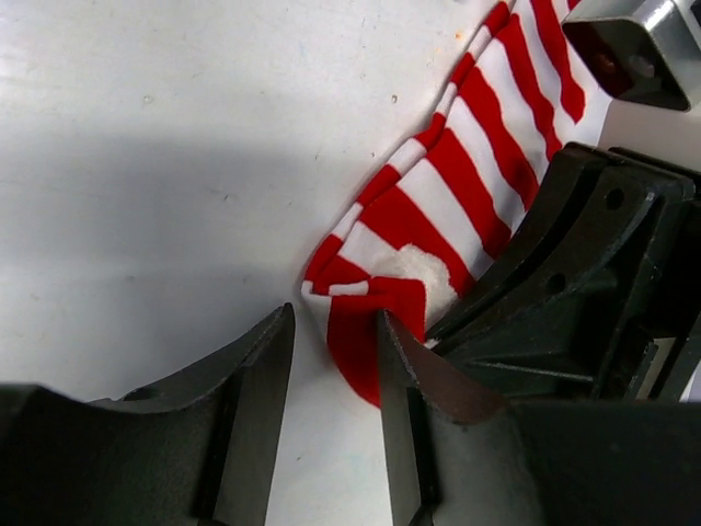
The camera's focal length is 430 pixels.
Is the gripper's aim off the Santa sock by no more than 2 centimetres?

no

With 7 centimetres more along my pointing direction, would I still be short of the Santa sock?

no

